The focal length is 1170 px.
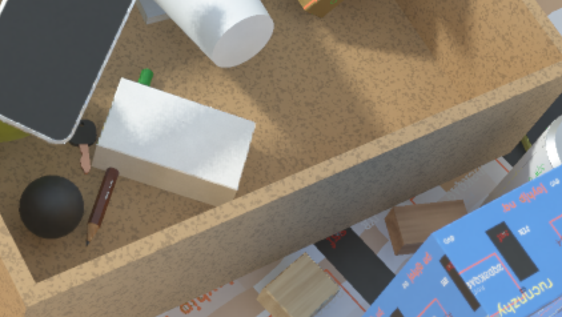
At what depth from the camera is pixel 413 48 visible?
0.896 metres

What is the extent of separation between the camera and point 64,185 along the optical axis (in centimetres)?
72.3

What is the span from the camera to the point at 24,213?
0.720 metres

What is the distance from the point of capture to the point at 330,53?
34.36 inches

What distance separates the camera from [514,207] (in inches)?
20.78

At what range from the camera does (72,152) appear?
30.63 inches

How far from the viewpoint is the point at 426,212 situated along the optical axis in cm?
80.7

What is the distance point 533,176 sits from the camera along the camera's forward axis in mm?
750
